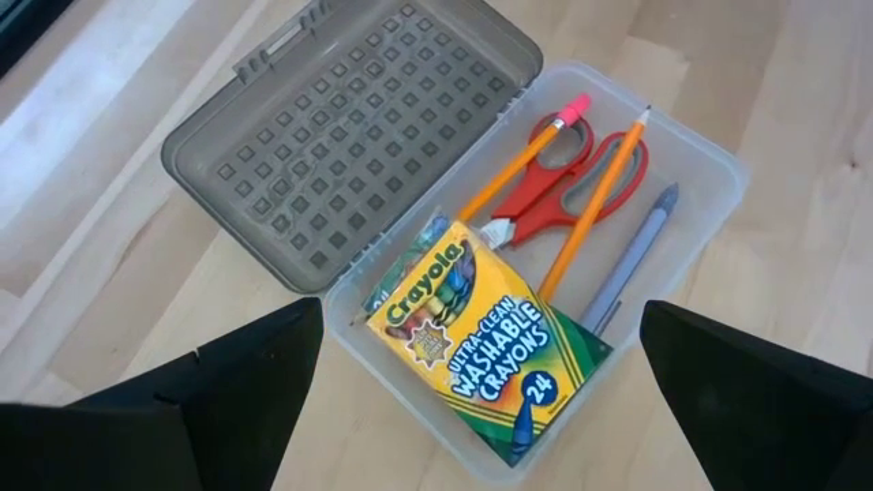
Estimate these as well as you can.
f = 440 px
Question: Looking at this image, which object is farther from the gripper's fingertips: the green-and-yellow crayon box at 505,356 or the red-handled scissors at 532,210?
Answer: the red-handled scissors

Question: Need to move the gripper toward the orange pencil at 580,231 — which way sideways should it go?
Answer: right

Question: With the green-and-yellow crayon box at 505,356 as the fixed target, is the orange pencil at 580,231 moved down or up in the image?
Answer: down

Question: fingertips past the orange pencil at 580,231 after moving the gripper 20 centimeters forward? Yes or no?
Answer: yes

